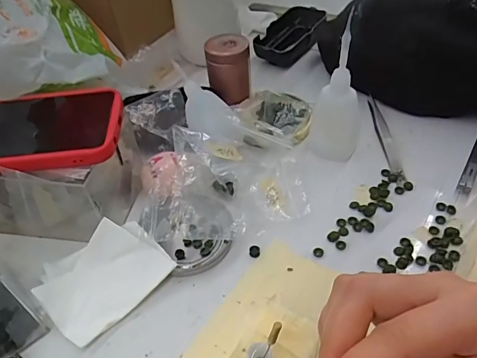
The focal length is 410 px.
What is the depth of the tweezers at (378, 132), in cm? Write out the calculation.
Edges: (371, 98), (389, 169)
True size across the line of sight ≈ 7.2 cm
Apparent size = sqrt((389 - 371)^2 + (169 - 98)^2) = 73 px
Distance from the camera = focal length * true size / apparent size = 410 * 7.2 / 73 = 40.4 cm
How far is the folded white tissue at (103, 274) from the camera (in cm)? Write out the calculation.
Edges: (51, 320), (152, 239)
True size across the line of sight ≈ 9.7 cm
Apparent size = sqrt((152 - 51)^2 + (320 - 239)^2) = 129 px
Distance from the camera = focal length * true size / apparent size = 410 * 9.7 / 129 = 30.8 cm
